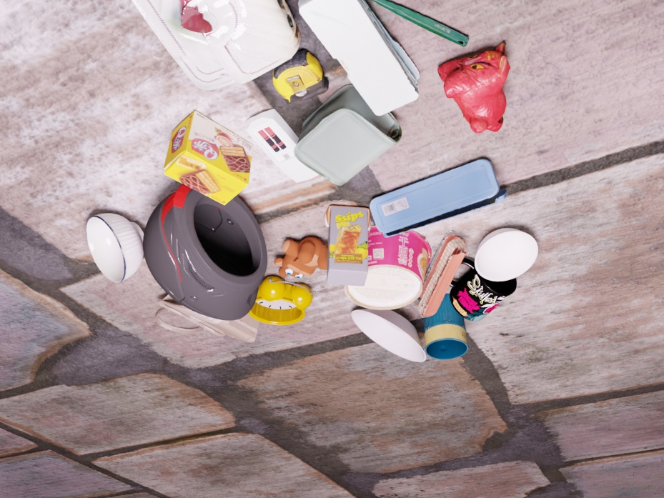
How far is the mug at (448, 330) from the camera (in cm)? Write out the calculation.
Opposite edges: (445, 294), (453, 358)
True size ≈ 12.9 cm
Apparent size = √((453 − 445)² + (358 − 294)²) = 64 px
Focal length ≈ 660 px
Distance = focal length × true size ÷ apparent size = 660 × 12.9 ÷ 64 = 133.0 cm
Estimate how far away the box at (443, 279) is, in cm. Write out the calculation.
Opposite edges: (460, 235), (420, 313)
True size ≈ 15.8 cm
Apparent size = √((460 − 420)² + (313 − 235)²) = 88 px
Distance = focal length × true size ÷ apparent size = 660 × 15.8 ÷ 88 = 118.5 cm
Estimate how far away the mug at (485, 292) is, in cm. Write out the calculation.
Opposite edges: (462, 262), (516, 287)
True size ≈ 10.8 cm
Apparent size = √((516 − 462)² + (287 − 262)²) = 60 px
Distance = focal length × true size ÷ apparent size = 660 × 10.8 ÷ 60 = 118.8 cm
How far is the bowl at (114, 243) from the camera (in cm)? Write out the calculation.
Opposite edges: (115, 213), (115, 282)
True size ≈ 11.6 cm
Apparent size = 282 − 213 = 69 px
Distance = focal length × true size ÷ apparent size = 660 × 11.6 ÷ 69 = 111.0 cm
